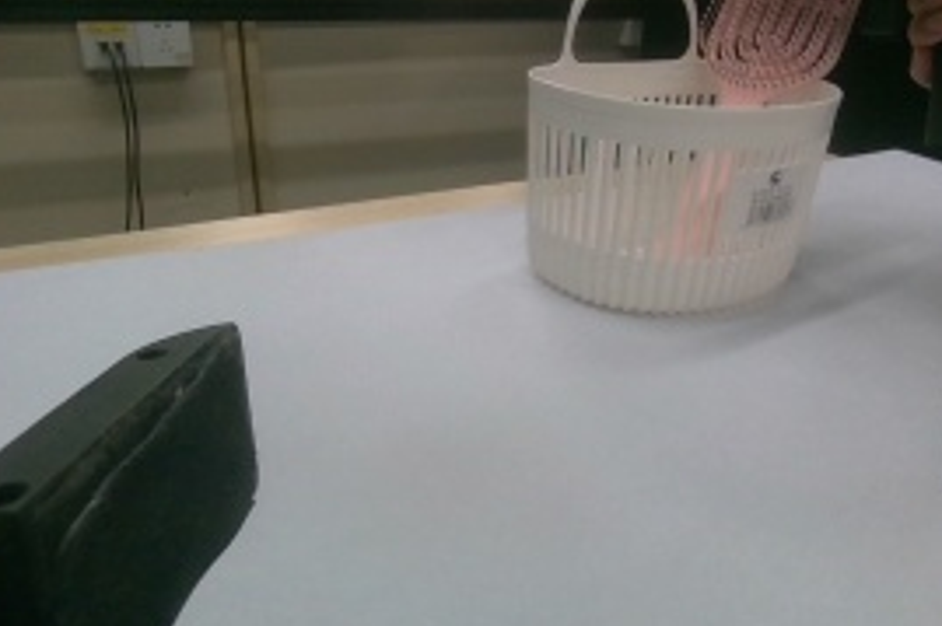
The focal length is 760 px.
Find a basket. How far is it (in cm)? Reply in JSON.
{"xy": [670, 180], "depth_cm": 32.6}
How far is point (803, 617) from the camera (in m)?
0.206
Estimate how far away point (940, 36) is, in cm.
36.4
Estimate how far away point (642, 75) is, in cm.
41.4
